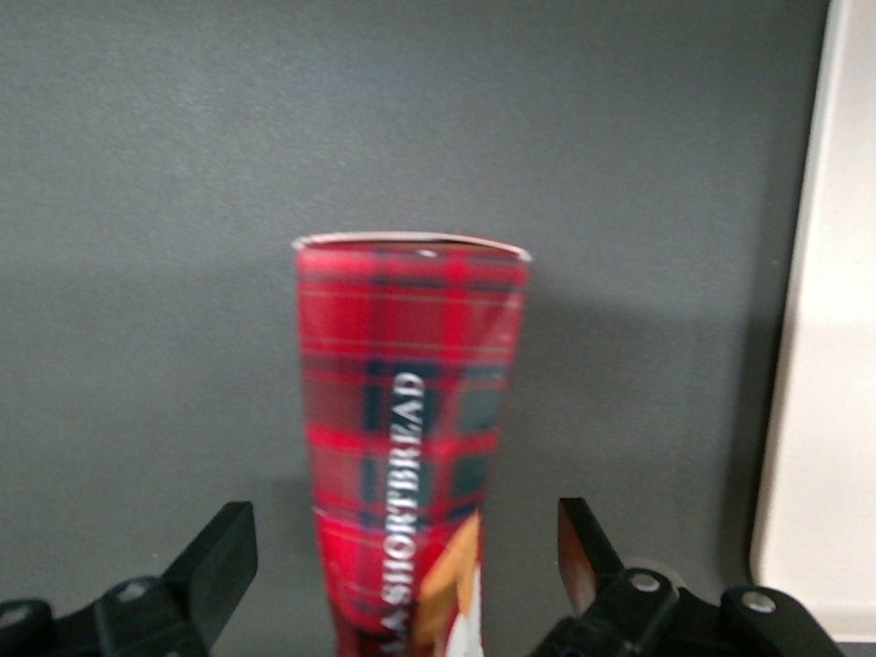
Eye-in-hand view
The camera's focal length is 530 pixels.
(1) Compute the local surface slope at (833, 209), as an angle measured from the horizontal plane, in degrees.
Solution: 1
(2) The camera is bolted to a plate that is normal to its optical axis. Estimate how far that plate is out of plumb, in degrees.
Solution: 81
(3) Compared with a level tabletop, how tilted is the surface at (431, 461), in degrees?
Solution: 14
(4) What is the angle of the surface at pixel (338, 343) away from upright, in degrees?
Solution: 69
